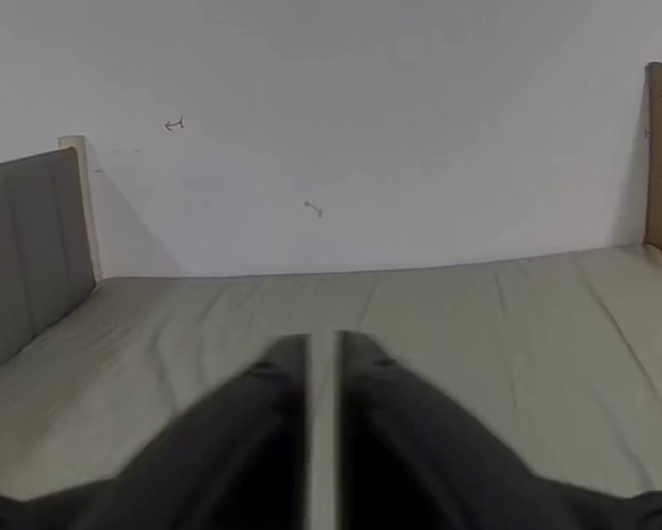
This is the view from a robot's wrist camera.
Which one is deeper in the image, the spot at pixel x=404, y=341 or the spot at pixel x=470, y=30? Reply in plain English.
Out of the spot at pixel x=470, y=30 and the spot at pixel x=404, y=341, the one further from the camera is the spot at pixel x=470, y=30.
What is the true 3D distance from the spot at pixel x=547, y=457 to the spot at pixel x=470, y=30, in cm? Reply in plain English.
Measured in 3D, the distance from the spot at pixel x=547, y=457 to the spot at pixel x=470, y=30 is 93.6 cm.
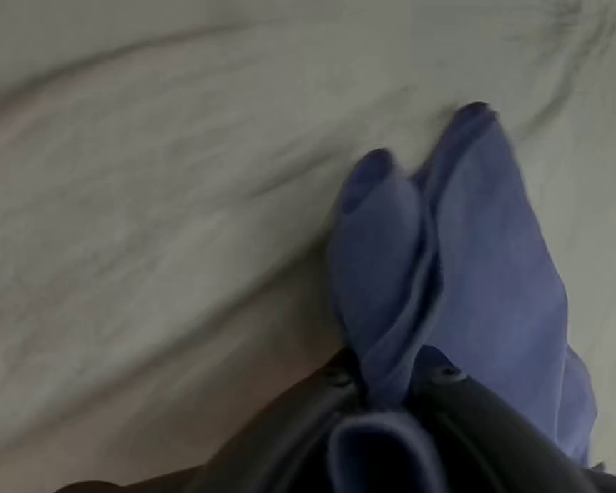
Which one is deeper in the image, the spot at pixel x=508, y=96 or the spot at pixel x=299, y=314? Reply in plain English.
Out of the spot at pixel x=299, y=314 and the spot at pixel x=508, y=96, the one further from the camera is the spot at pixel x=508, y=96.
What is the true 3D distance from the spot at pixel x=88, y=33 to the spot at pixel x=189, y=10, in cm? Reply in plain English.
Measured in 3D, the distance from the spot at pixel x=88, y=33 to the spot at pixel x=189, y=10 is 2.1 cm.
